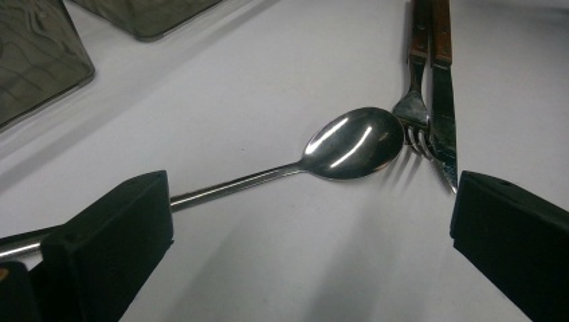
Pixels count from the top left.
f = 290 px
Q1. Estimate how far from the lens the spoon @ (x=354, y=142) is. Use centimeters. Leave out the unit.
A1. 14.1

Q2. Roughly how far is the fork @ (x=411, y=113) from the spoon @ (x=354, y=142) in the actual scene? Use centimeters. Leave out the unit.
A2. 5.9

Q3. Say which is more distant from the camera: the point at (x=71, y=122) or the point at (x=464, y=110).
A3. point at (x=464, y=110)

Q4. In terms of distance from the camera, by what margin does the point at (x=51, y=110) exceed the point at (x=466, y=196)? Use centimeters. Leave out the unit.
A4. 7.7

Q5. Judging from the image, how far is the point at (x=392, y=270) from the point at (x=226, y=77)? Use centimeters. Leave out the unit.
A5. 14.2

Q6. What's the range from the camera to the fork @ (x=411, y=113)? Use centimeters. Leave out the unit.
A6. 17.6

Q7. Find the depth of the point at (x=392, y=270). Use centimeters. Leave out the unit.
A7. 12.4

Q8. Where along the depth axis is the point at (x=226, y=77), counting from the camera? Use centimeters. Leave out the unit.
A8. 18.2

